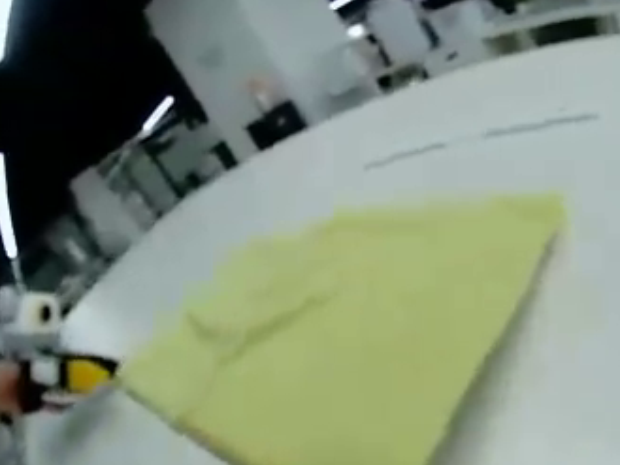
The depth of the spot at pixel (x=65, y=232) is 5240 millimeters.
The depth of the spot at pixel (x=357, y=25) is 5501 millimeters.
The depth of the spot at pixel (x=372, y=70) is 2548 millimeters.
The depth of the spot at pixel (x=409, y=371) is 153 millimeters.
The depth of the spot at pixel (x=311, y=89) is 2875 millimeters.
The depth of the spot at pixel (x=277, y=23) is 2763 millimeters.
